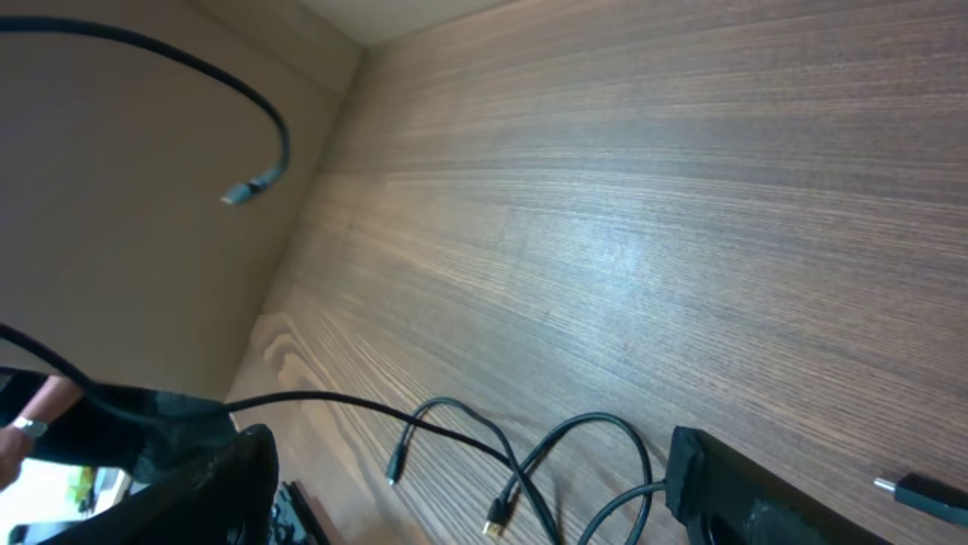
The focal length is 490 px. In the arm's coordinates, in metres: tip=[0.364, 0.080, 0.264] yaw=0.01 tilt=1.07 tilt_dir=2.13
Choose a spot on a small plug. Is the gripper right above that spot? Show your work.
Small plug: pixel (499, 515)
Going straight down, the gripper lands at: (809, 478)
Offset right in the image ≈ -0.238 m
Offset up in the image ≈ -0.029 m
Image right, in the arm's axes = (cos(yaw), sin(yaw)) = (cos(0.01), sin(0.01)) = (1.000, 0.010)
Image up, in the arm's axes = (-sin(yaw), cos(yaw)) = (-0.010, 1.000)
Move = offset right · image right + offset up · image up = -0.238 · (1.000, 0.010) + (-0.029) · (-0.010, 1.000) = (-0.238, -0.031) m
Goal = tip + move = (0.364, 0.080) + (-0.238, -0.031) = (0.126, 0.049) m
Distance to move = √((-0.238)² + (-0.031)²) = 0.240 m
Lined up (within 0.02 m)? 0.240 ≥ 0.02, so no
